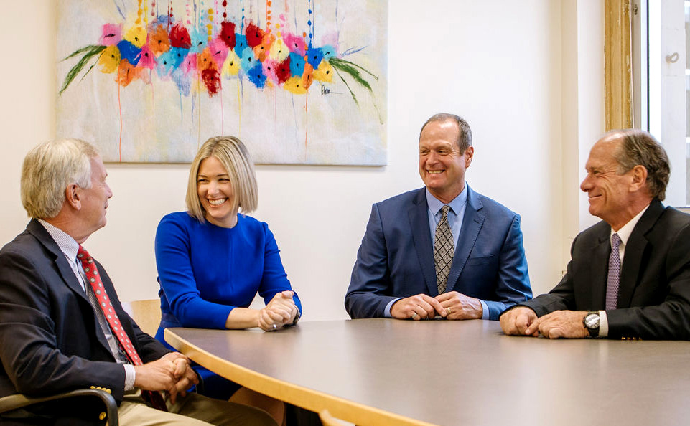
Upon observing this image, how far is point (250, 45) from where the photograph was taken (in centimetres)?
345

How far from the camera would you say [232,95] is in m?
3.42

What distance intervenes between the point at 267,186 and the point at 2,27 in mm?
1493

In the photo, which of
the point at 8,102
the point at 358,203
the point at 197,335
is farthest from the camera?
the point at 358,203

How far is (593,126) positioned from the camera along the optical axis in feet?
12.8

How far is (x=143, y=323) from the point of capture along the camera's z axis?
10.5 feet

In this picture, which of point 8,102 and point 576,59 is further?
point 576,59

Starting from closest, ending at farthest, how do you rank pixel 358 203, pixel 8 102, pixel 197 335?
pixel 197 335 < pixel 8 102 < pixel 358 203

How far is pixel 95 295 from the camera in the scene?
2.04 metres

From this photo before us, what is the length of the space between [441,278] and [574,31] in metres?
2.03

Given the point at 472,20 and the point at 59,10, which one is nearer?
the point at 59,10

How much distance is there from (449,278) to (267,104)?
140 centimetres

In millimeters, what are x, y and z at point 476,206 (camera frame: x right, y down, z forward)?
(598, -31, 2949)

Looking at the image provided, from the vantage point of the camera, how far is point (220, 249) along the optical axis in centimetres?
255

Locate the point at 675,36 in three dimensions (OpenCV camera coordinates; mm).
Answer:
(1885, -1004, 3688)

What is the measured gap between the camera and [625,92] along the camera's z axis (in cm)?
377

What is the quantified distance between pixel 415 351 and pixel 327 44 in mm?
2252

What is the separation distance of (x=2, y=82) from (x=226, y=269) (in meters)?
1.56

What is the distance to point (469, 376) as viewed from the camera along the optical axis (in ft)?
4.72

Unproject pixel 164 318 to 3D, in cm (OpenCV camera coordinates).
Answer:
(-71, 42, 255)

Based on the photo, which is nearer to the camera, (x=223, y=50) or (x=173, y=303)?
(x=173, y=303)

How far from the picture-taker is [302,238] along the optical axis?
11.8 feet

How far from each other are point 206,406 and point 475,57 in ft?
8.86
